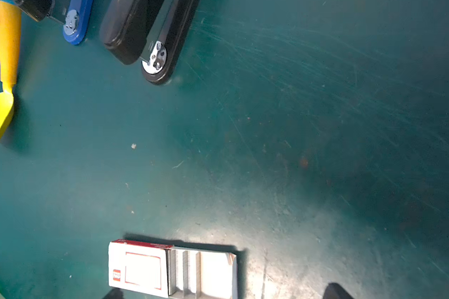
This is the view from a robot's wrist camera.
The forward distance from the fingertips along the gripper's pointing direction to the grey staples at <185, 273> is 3.3 inches.
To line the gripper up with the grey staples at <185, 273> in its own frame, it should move 1.1 inches to the left and 3.4 inches down.
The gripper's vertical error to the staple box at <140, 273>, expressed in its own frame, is 3.7 inches down.
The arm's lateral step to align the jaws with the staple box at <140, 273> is 2.7 inches to the left.
